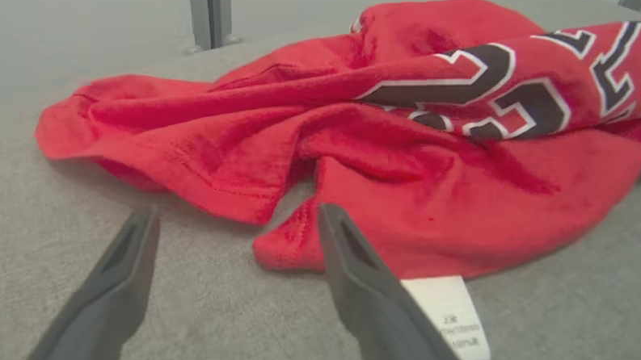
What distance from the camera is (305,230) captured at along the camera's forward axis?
0.517 ft

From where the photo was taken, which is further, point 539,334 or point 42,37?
point 42,37

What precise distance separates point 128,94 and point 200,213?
9.9 centimetres

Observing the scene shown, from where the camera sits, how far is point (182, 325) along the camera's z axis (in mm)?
137

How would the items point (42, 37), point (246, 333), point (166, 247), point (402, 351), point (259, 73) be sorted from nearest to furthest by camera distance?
point (402, 351)
point (246, 333)
point (166, 247)
point (259, 73)
point (42, 37)

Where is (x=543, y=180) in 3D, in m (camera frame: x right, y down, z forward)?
(0.099, 0.000, 0.198)

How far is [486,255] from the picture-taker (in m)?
0.17

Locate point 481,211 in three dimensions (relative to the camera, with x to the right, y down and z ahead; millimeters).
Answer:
(67, 14, 183)

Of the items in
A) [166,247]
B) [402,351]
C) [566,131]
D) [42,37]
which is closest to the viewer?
[402,351]

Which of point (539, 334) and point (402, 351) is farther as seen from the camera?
point (539, 334)

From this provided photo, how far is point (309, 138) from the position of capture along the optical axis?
0.581 ft

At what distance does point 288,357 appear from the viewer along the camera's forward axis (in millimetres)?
136

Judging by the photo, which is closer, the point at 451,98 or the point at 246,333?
the point at 246,333

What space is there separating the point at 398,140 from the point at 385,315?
0.14 meters

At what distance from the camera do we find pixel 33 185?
0.18 metres

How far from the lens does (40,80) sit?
0.48 metres

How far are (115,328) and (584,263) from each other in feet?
0.62

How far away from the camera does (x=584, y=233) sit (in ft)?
0.60

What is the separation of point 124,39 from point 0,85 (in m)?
0.18

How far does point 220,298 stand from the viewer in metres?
0.15

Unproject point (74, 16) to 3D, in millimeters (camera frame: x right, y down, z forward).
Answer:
(-317, -216, 467)

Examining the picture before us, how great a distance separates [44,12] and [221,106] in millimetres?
428

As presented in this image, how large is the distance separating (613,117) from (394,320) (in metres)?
0.20
